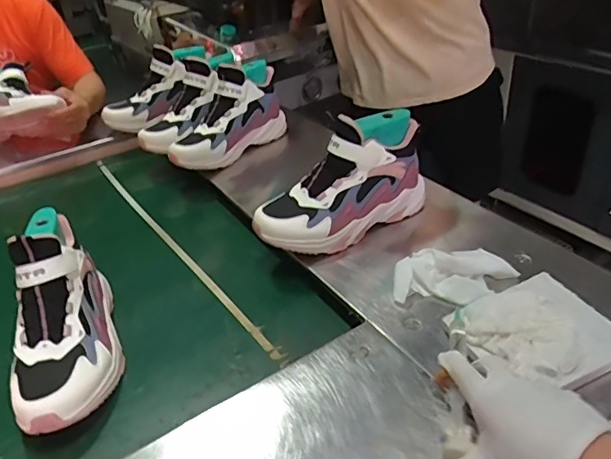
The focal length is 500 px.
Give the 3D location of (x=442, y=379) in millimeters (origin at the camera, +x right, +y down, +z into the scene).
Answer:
(134, 146, 490)

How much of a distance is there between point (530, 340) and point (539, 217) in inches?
67.38

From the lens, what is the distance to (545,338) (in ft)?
1.691

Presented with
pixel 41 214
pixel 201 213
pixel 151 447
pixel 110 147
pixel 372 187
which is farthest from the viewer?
pixel 110 147

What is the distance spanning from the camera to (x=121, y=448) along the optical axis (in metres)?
0.514

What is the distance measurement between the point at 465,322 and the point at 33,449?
0.474 m

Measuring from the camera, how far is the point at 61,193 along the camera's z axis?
1.093 metres

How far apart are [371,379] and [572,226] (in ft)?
5.651

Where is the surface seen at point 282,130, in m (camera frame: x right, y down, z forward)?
(-0.049, -0.209, 1.058)

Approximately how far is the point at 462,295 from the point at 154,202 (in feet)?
2.262

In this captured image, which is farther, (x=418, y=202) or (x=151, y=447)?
(x=418, y=202)

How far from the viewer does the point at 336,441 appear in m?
0.467

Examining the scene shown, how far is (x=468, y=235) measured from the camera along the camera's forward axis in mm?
702

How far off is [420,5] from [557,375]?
84.6cm

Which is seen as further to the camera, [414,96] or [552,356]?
[414,96]

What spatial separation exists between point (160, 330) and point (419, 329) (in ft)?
1.089

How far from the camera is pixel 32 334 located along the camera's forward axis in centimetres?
55.3

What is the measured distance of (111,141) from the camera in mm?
1137

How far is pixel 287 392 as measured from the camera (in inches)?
20.30

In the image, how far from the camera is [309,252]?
70.0 cm

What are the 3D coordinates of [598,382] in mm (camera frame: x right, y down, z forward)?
(290, 151, 495)

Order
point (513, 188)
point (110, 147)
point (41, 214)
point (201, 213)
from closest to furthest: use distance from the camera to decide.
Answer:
point (41, 214), point (201, 213), point (110, 147), point (513, 188)
